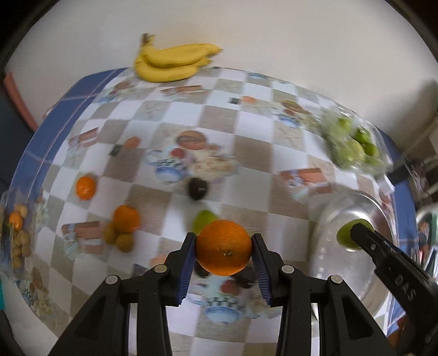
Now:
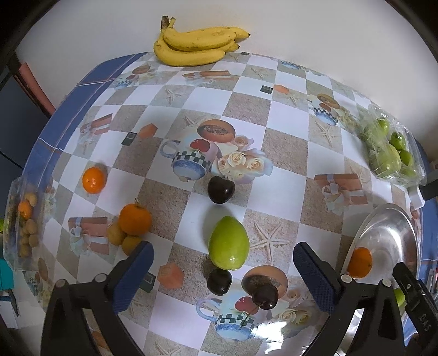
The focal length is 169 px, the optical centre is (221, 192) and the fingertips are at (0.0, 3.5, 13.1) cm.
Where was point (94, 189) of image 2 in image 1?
[86, 196]
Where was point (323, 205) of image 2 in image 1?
[289, 196]
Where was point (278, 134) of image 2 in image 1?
[246, 140]
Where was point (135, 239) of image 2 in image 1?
[128, 237]
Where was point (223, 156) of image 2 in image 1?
[198, 161]
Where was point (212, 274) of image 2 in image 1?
[196, 260]
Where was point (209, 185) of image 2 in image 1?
[188, 186]
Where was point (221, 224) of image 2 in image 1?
[200, 217]
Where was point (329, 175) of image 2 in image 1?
[293, 171]
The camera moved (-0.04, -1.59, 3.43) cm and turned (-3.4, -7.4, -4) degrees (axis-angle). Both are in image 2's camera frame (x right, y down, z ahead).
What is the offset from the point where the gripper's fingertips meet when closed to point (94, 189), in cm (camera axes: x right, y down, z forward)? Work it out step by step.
Same point in image 1: (86, 196)
Lens distortion: too large to triangulate
Estimated depth ≈ 17.9 cm
Right of the camera ≈ -17.2 cm
Down from the camera ≈ -0.4 cm
From the fingertips = (right, down, depth) - fingertips = (-17.2, -0.4, 17.9) - (0.0, 3.5, 13.1) = (-17.2, -3.9, 4.8) cm
Would closing now pinch that exact spot? no
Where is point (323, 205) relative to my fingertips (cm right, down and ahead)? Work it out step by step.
Same point in image 1: (289, 196)
Lens distortion: too large to triangulate
Estimated depth ≈ 18.5 cm
Right of the camera ≈ 12.8 cm
Down from the camera ≈ 1.6 cm
From the fingertips = (right, down, depth) - fingertips = (12.8, 1.6, 18.5) - (0.0, 3.5, 13.1) = (12.8, -1.9, 5.4) cm
Would closing now pinch that exact spot? no
